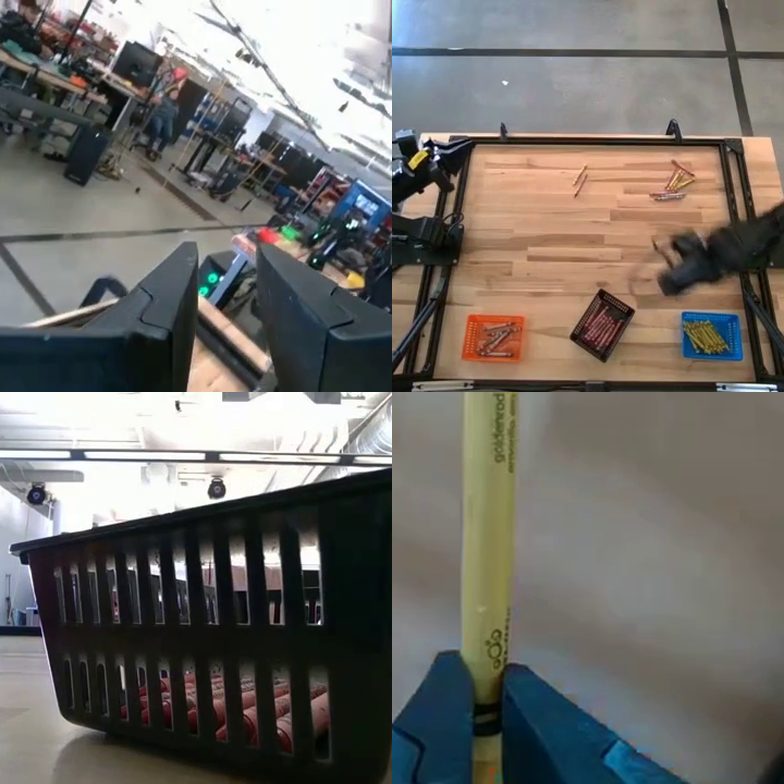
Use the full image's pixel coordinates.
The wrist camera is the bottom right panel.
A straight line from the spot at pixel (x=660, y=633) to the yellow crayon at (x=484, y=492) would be two hundred forty-nine millimetres long.
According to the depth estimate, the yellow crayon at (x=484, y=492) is ninety-two millimetres from the camera.
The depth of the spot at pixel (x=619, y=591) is three hundred twenty-one millimetres.
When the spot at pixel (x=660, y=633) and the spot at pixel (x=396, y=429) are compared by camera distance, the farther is the spot at pixel (x=660, y=633).
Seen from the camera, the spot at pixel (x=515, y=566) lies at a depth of three hundred six millimetres.
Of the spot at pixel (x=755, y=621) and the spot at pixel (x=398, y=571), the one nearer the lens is the spot at pixel (x=398, y=571).
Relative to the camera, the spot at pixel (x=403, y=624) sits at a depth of three hundred three millimetres.
